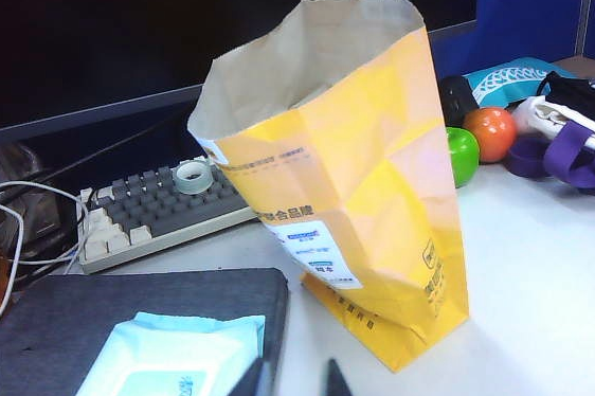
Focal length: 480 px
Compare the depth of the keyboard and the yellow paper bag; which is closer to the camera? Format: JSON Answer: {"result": "yellow paper bag"}
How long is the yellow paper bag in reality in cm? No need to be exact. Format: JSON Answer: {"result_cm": 26}
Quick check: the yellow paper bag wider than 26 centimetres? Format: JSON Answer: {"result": false}
